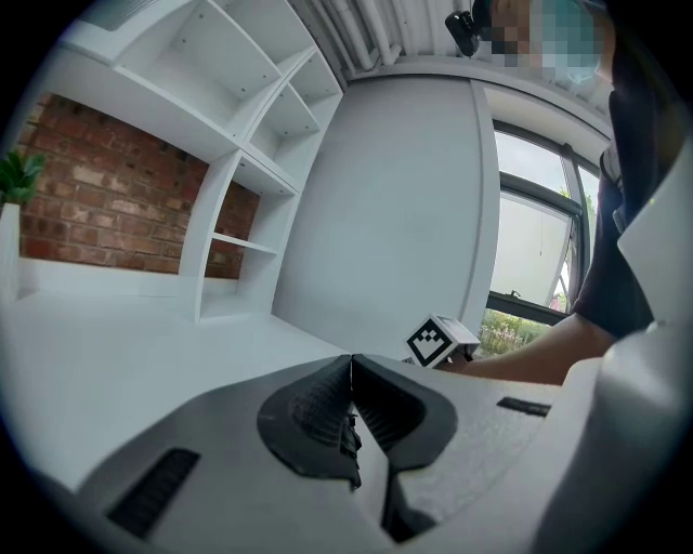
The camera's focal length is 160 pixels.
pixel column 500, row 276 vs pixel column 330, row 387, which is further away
pixel column 500, row 276
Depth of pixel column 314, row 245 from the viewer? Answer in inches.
around 37.3 inches
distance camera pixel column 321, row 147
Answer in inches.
around 39.9 inches
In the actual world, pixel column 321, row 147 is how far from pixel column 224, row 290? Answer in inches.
around 44.7 inches
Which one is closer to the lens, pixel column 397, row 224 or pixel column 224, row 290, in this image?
pixel column 224, row 290
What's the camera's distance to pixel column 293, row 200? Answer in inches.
around 23.8 inches
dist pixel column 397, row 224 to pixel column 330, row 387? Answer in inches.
around 32.4 inches
